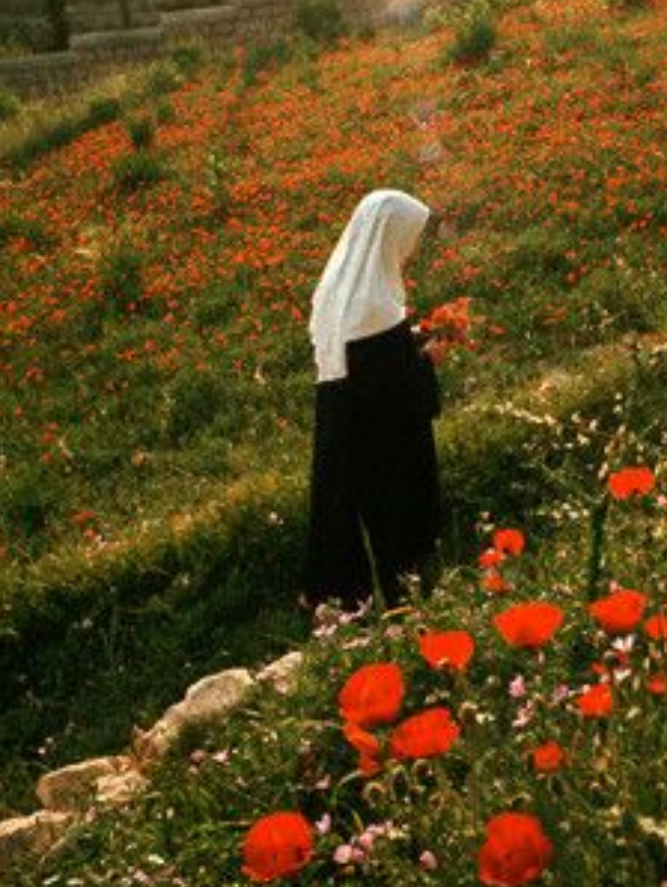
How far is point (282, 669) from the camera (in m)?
3.922
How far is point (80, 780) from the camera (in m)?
4.133
